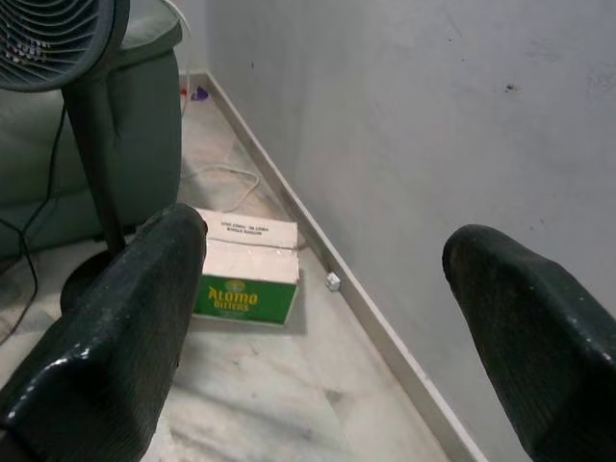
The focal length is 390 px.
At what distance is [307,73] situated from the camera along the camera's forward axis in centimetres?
97.3

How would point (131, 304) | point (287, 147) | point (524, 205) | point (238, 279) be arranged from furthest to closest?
point (287, 147), point (238, 279), point (524, 205), point (131, 304)

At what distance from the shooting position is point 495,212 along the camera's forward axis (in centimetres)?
59.9

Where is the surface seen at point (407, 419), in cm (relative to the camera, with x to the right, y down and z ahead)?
(21.3, 41.0, 83.8)

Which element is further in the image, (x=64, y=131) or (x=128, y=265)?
(x=64, y=131)

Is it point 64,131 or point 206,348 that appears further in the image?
point 206,348

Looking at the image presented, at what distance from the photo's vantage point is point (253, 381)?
2.784ft

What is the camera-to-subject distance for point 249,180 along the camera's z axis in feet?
4.333

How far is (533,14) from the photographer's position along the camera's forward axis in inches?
19.42

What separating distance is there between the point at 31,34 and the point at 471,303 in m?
0.559

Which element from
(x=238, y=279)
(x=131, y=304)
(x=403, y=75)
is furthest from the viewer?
(x=238, y=279)

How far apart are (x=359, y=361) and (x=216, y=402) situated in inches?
13.07

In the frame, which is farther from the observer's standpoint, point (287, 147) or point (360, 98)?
point (287, 147)

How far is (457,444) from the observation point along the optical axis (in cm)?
76.1

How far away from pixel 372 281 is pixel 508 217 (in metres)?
0.399

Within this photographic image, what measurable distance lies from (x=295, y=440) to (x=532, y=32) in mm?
796

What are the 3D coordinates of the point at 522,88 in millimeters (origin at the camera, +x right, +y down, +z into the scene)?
(288, -189, 524)

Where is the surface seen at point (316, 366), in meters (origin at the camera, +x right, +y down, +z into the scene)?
(0.017, 0.315, 0.891)

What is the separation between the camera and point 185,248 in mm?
84

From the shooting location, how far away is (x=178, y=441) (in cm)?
75.0

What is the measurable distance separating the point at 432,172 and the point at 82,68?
548mm

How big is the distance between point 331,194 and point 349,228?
0.105 metres

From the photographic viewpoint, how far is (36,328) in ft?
2.796
